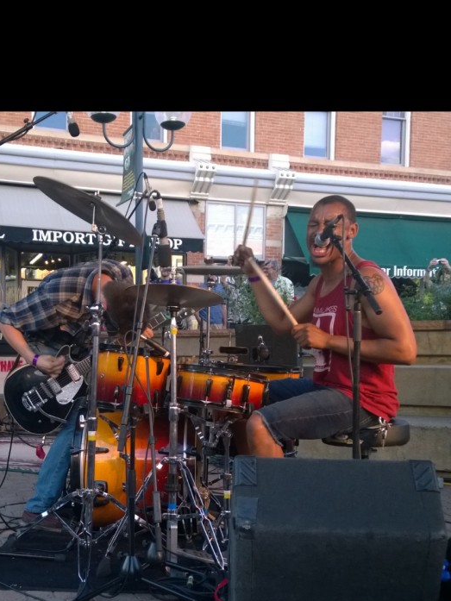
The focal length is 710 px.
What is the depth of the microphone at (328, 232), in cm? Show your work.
Edge pixels: (336, 216), (336, 245)
Actual span across the view ≈ 14.5 cm
Apparent span = 245 − 216 = 29 px
Distance from the camera = focal length × actual span ÷ apparent span = 710 × 14.5 ÷ 29 = 355.0 cm
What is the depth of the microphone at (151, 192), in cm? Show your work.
Edge pixels: (145, 172), (154, 211)
Actual span across the view ≈ 22.1 cm
Apparent span = √((154 − 145)² + (211 − 172)²) = 40 px
Distance from the camera = focal length × actual span ÷ apparent span = 710 × 22.1 ÷ 40 = 392.3 cm
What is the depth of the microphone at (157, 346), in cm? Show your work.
Edge pixels: (141, 336), (169, 357)
Actual span across the view ≈ 20.6 cm
Apparent span = √((169 − 141)² + (357 − 336)²) = 35 px
Distance from the camera = focal length × actual span ÷ apparent span = 710 × 20.6 ÷ 35 = 417.9 cm
